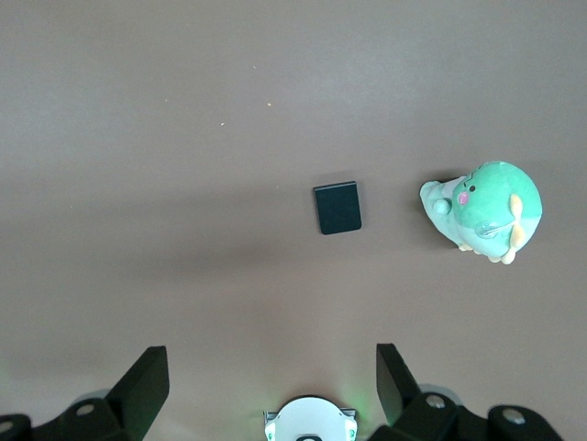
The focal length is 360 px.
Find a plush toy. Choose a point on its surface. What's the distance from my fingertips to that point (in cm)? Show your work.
Where the fingertips would meet: at (272, 351), depth ≈ 16.4 cm
Plush toy: at (488, 210), depth ≈ 43.5 cm
Ahead = object depth - fingertip depth = 43.5 - 16.4 = 27.1 cm
Right of the fingertips ≈ 24.8 cm
Down from the fingertips ≈ -7.3 cm
Distance = sqrt(ahead^2 + right^2 + down^2) = sqrt(27.1^2 + 24.8^2 + (-7.3)^2) = 37.5 cm
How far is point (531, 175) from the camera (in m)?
0.586
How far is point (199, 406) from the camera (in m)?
0.733
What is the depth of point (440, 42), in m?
0.540
